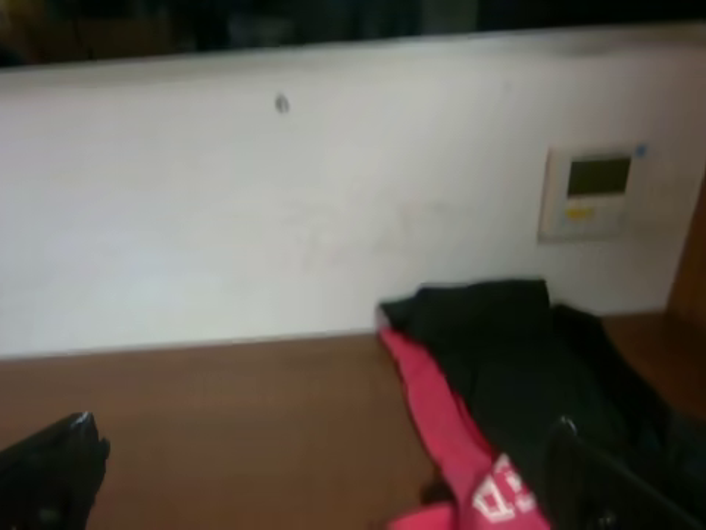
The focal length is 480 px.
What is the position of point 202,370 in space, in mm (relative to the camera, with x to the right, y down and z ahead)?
(-207, 144, 642)

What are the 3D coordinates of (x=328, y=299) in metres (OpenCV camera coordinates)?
(-0.036, 0.050, 0.693)

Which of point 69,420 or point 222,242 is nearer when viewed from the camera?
point 69,420

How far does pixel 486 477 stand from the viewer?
1.431ft

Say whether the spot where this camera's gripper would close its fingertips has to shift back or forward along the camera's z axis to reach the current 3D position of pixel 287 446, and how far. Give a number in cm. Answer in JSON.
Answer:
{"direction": "forward", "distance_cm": 42.2}

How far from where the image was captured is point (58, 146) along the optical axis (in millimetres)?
559

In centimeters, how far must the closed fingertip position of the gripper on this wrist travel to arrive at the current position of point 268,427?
48.2

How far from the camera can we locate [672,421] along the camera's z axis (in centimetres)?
50.4

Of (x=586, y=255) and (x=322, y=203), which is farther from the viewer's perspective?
(x=586, y=255)

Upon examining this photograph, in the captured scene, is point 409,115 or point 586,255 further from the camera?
point 586,255

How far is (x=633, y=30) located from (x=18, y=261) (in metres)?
0.839

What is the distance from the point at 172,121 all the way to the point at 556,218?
52.2cm

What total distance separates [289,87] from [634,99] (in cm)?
43.5

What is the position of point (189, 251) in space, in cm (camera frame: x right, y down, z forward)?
(-22.4, -1.9, 63.8)

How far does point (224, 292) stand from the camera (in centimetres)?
67.0

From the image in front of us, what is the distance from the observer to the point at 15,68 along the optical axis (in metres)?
0.541

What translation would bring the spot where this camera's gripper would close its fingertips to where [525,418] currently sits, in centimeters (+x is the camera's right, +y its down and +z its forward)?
(18.9, 12.9, 42.4)

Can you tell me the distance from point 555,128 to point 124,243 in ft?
1.917

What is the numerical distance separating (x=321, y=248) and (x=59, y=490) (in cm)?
58.4

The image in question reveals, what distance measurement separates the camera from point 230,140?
1.906ft

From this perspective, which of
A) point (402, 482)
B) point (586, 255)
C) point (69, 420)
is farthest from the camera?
point (586, 255)

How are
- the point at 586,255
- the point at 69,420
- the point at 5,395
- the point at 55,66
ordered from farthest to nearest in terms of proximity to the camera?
the point at 586,255
the point at 5,395
the point at 55,66
the point at 69,420

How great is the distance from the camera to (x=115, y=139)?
564 millimetres

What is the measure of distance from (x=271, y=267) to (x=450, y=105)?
0.315 meters

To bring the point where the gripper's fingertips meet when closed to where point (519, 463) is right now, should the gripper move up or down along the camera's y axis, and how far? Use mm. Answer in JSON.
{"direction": "down", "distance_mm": 148}

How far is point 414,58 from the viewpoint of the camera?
56.8cm

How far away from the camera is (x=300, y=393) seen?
23.42 inches
